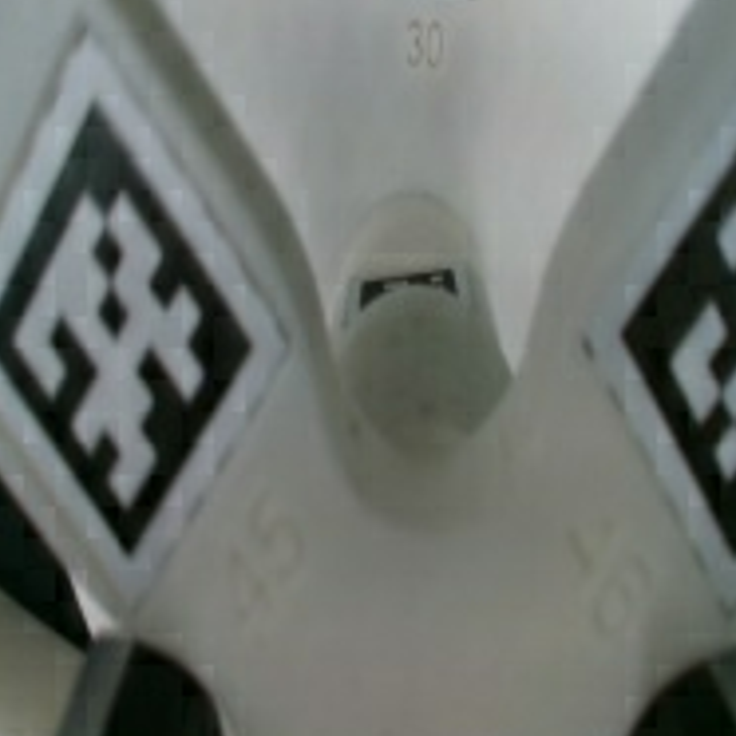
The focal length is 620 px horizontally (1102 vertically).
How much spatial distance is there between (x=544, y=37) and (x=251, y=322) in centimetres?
11.8

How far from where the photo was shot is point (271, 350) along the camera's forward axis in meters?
0.062

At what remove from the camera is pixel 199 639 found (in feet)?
0.225

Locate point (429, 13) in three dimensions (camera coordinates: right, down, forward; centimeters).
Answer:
(1.6, -5.1, 15.8)

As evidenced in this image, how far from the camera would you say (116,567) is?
2.63 inches

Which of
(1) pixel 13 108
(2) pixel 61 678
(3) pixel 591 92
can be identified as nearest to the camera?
(1) pixel 13 108

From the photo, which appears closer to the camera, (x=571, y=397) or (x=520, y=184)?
(x=571, y=397)

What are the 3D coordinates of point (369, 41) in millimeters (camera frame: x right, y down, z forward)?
(1, -46, 156)

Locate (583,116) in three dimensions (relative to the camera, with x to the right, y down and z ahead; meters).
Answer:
(0.054, -0.035, 0.154)

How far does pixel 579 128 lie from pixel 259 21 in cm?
8.1

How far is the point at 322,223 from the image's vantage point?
16.0 centimetres

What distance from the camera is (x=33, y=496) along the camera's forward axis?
0.214 ft

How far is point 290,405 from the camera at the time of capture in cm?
6.3

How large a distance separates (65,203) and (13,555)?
0.165 m

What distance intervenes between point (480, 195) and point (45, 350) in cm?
11.6

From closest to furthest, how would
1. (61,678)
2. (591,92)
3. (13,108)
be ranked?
1. (13,108)
2. (591,92)
3. (61,678)

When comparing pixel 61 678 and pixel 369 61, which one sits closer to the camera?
pixel 369 61

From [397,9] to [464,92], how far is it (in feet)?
0.069

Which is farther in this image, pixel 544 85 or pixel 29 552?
pixel 29 552

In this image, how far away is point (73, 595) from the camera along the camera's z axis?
0.198 m

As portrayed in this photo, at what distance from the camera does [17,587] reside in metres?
0.198

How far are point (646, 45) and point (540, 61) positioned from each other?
0.084 feet

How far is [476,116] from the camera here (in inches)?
6.14
